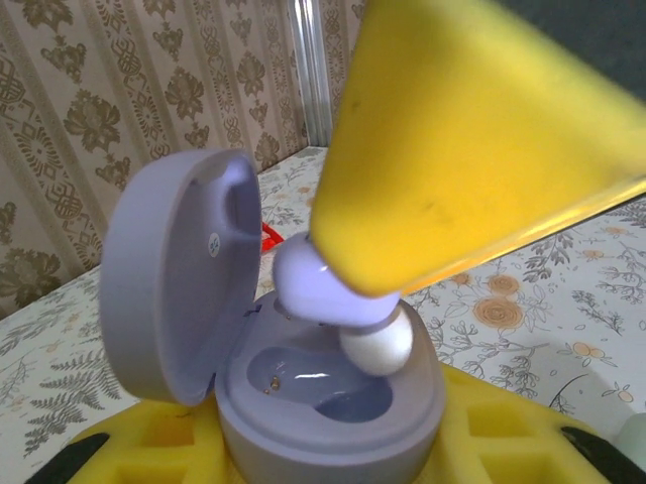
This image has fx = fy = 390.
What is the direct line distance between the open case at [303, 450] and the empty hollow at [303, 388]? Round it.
~1 cm.

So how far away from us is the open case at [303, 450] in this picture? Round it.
~5 cm.

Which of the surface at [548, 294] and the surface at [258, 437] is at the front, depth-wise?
The surface at [258, 437].

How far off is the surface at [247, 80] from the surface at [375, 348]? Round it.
~68 cm.

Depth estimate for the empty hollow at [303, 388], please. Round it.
~6 cm.

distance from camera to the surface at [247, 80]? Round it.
~66 cm.

